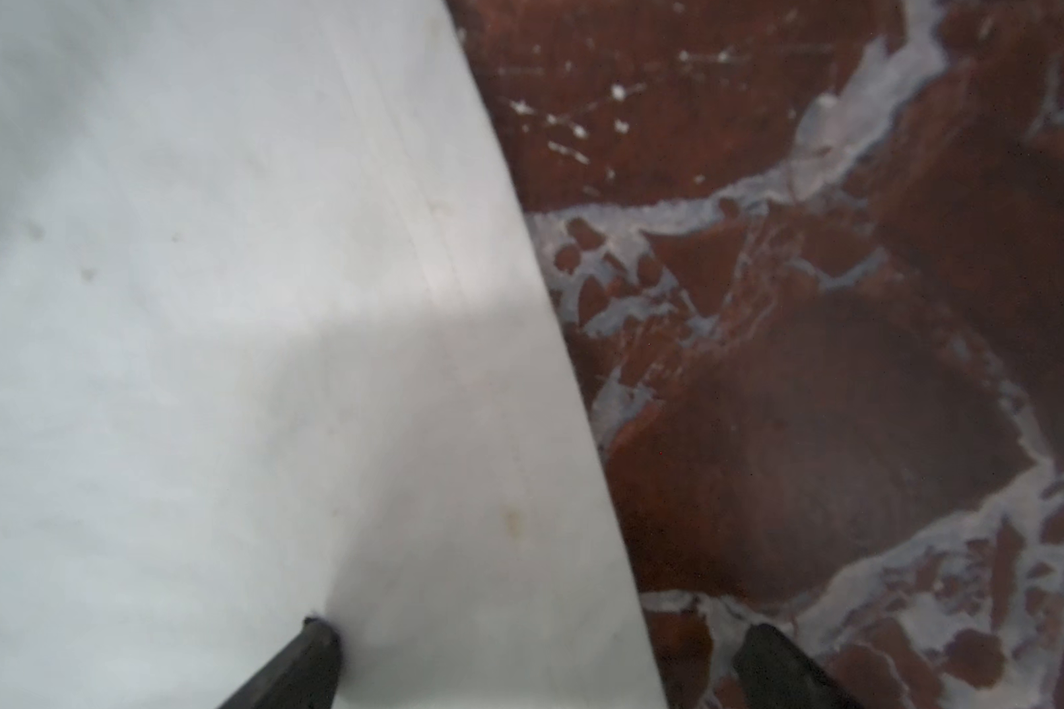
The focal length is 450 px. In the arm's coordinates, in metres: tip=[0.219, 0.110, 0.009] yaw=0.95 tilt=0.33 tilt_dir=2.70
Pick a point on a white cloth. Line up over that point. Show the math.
White cloth: pixel (249, 409)
Going straight down, the gripper lands at: (530, 640)
Offset right in the image ≈ -0.055 m
Offset up in the image ≈ 0.047 m
Image right, in the arm's axes = (cos(yaw), sin(yaw)) = (cos(0.95), sin(0.95)) = (0.582, 0.813)
Image up, in the arm's axes = (-sin(yaw), cos(yaw)) = (-0.813, 0.582)
Move = offset right × image right + offset up × image up = -0.055 × (0.582, 0.813) + 0.047 × (-0.813, 0.582) = (-0.070, -0.017) m
New position = tip + move = (0.219, 0.110) + (-0.070, -0.017) = (0.149, 0.093) m
Distance to move = √((-0.070)² + (-0.017)²) = 0.072 m
Lined up before the move (within 0.02 m)? 0.072 ≥ 0.02, so no
